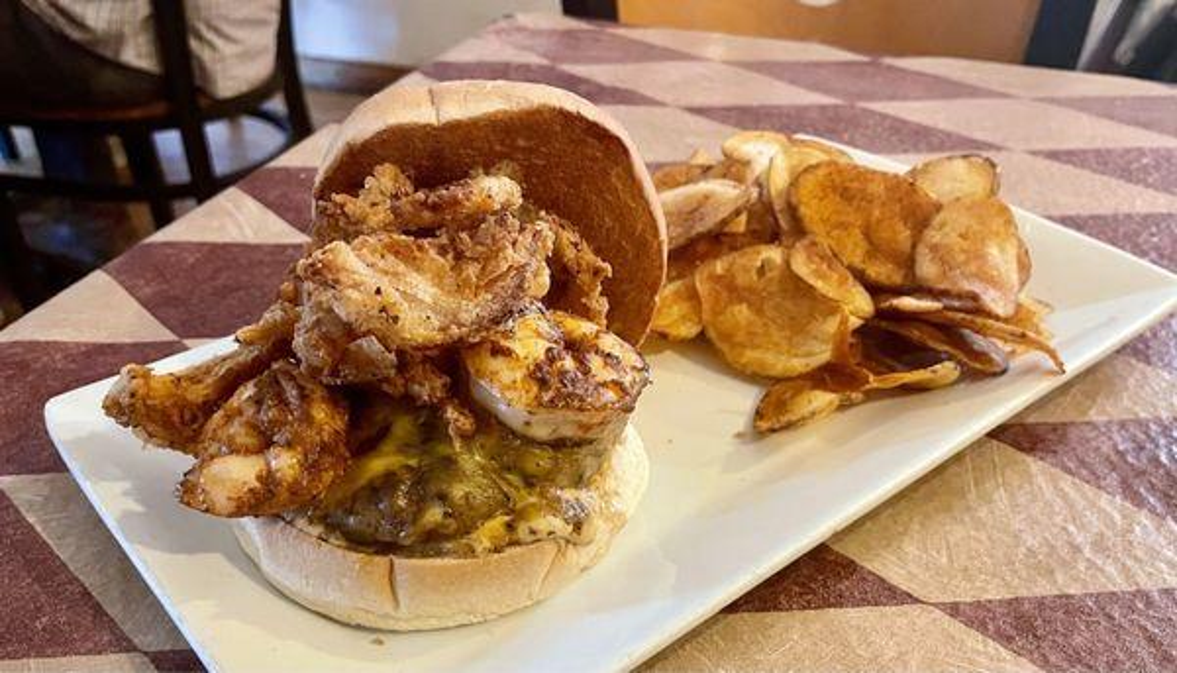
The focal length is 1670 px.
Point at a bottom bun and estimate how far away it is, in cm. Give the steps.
Pixel: (438, 575)
Endpoints: (281, 591), (622, 524)
Size in pixels = √((622 − 281)² + (591 − 524)²) = 348 px
Physical size ≈ 9.6 cm
Depth = focal length × physical size / size in pixels = 1670 × 9.6 / 348 = 46.1 cm
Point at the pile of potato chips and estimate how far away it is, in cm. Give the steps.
Pixel: (842, 273)
Endpoints: (669, 242), (1046, 309)
Size in pixels = √((1046 − 669)² + (309 − 242)²) = 383 px
Physical size ≈ 13.4 cm
Depth = focal length × physical size / size in pixels = 1670 × 13.4 / 383 = 58.4 cm
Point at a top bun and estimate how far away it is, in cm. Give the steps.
Pixel: (546, 163)
Endpoints: (361, 104), (664, 234)
Size in pixels = √((664 − 361)² + (234 − 104)²) = 330 px
Physical size ≈ 9.9 cm
Depth = focal length × physical size / size in pixels = 1670 × 9.9 / 330 = 50.1 cm
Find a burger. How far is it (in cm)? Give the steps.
Pixel: (434, 363)
Endpoints: (297, 599), (587, 104)
Size in pixels = √((587 − 297)² + (599 − 104)²) = 574 px
Physical size ≈ 15.9 cm
Depth = focal length × physical size / size in pixels = 1670 × 15.9 / 574 = 46.3 cm
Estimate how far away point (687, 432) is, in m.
0.557
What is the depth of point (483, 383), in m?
0.454
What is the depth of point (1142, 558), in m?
0.502
